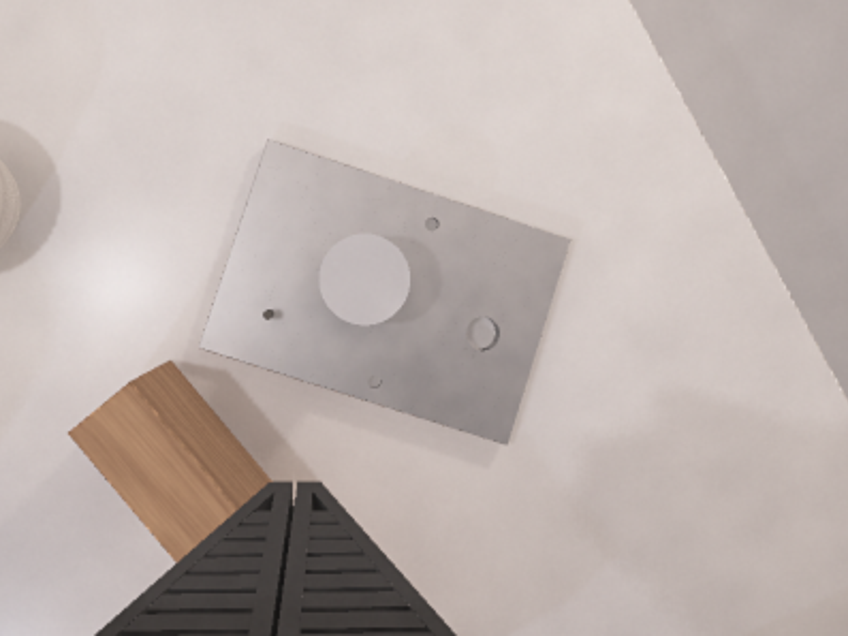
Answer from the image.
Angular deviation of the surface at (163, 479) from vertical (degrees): 90
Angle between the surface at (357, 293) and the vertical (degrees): 90
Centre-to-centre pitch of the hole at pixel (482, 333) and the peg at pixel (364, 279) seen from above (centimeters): 7
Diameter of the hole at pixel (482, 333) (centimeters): 2
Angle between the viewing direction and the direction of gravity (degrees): 9
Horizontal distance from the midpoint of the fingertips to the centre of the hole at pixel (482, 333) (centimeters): 9
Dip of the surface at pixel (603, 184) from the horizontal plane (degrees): 0
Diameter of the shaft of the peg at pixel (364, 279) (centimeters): 4
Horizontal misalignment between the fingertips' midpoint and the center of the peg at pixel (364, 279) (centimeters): 5
